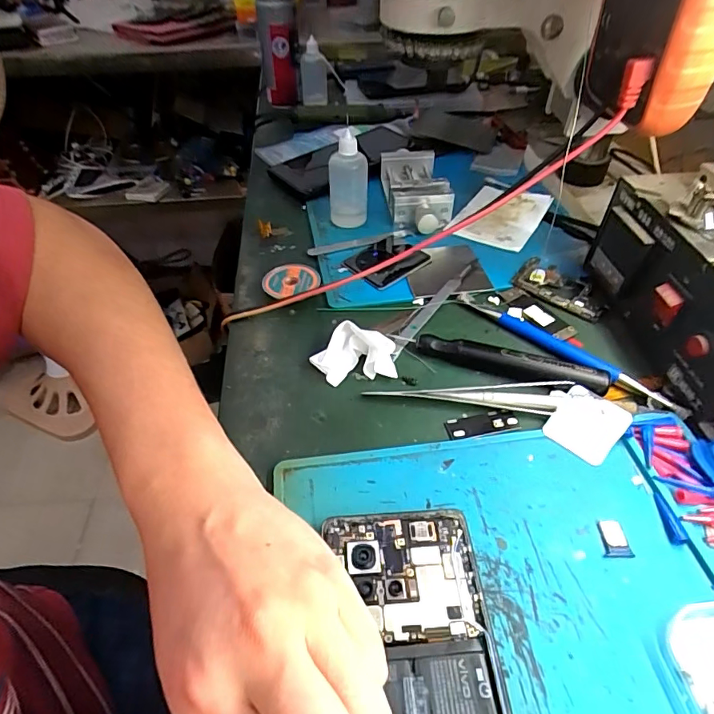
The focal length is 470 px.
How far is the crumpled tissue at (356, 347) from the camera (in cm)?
31.8
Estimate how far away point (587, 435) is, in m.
0.279
